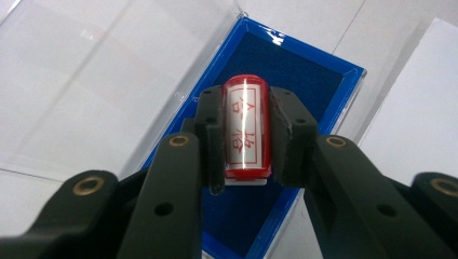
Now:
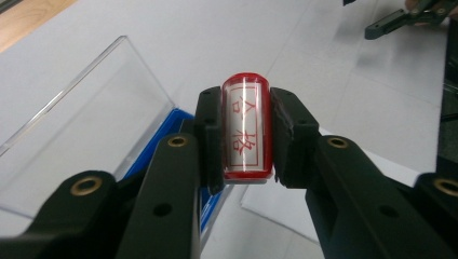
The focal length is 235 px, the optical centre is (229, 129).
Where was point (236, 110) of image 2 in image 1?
moved
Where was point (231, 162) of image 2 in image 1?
moved
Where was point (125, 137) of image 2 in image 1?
[172, 64]
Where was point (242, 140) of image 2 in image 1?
moved
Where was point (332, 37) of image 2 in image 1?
out of view
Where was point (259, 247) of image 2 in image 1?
hidden
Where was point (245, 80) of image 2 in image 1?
moved
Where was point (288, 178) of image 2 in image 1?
on the gripper
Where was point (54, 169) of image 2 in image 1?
[86, 108]
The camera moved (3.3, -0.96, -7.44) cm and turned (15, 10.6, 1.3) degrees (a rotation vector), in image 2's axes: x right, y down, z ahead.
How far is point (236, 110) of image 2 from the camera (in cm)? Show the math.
Same point in image 1: it moved, so can't triangulate
Depth ≈ 10.5 cm
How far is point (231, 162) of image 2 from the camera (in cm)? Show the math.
Same point in image 1: it moved, so can't triangulate
Depth ≈ 10.2 cm
